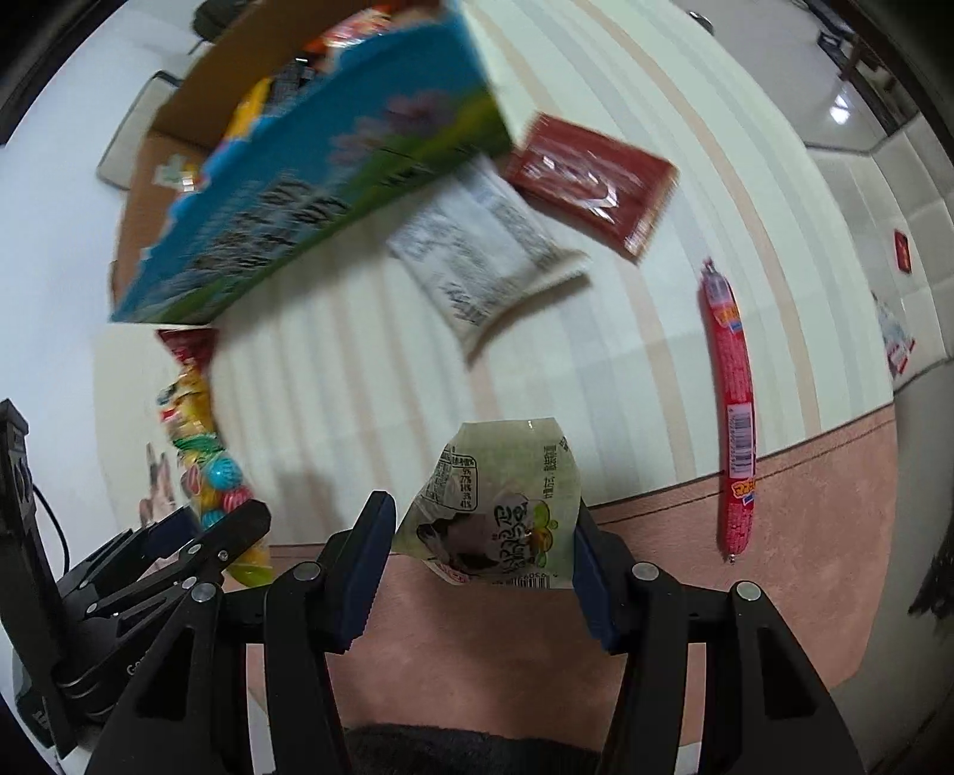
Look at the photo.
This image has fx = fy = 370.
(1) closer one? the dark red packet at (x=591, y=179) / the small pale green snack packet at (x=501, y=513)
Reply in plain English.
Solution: The small pale green snack packet is in front.
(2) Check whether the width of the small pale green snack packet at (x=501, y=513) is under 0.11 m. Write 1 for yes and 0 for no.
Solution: 1
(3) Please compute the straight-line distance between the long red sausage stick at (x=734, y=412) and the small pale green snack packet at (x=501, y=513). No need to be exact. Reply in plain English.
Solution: Somewhere around 0.12 m.
